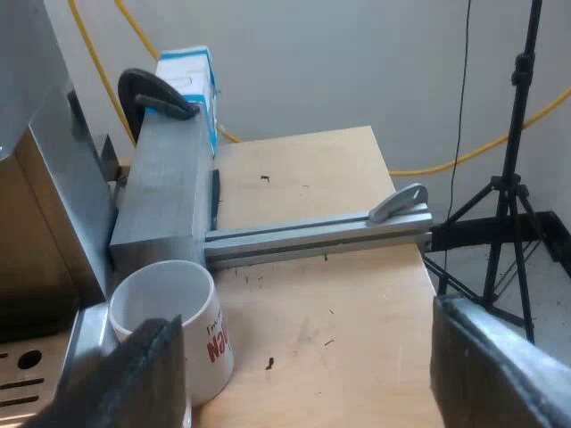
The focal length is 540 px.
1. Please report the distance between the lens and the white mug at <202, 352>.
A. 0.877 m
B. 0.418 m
B
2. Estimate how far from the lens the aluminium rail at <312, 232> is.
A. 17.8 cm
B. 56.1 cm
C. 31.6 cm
B
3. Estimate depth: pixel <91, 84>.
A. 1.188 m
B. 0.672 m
A
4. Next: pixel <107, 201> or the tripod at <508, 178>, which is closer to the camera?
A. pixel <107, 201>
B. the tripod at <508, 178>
A
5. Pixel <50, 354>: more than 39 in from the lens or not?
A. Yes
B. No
B
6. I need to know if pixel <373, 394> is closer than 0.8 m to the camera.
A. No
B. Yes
B
